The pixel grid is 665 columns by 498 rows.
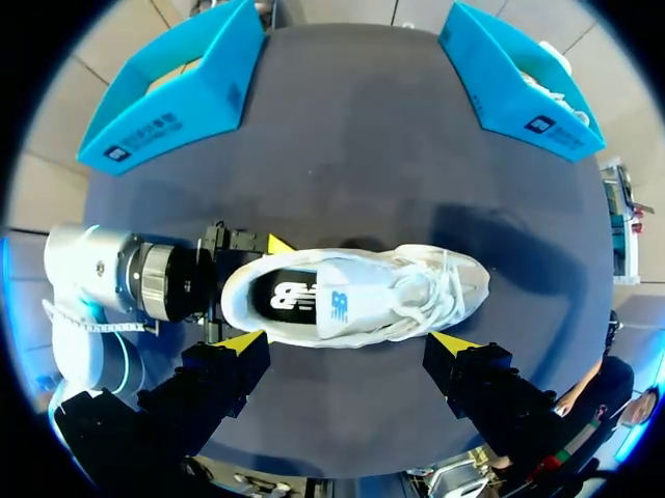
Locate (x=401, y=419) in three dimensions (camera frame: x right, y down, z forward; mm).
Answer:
(85, 258, 264)

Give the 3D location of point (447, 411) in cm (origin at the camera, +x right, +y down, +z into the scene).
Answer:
(16.6, 26.0, 26.7)

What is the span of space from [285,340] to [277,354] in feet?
0.351

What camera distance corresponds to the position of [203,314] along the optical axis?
19.1cm

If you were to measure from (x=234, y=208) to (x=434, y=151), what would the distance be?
29.7 cm

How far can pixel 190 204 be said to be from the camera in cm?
26.4

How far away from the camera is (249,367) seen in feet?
0.268

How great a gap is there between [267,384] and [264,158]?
32.2 centimetres

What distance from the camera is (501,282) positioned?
0.909 ft

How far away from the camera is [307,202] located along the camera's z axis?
0.887 ft

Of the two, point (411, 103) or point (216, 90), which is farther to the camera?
point (411, 103)

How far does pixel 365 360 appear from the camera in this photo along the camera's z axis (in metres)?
0.266

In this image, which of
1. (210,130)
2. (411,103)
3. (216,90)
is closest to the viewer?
(216,90)

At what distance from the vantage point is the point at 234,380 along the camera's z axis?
0.067 m

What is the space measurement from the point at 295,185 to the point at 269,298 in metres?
0.147

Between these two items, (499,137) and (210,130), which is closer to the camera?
(210,130)

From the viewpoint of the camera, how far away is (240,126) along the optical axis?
27.1cm
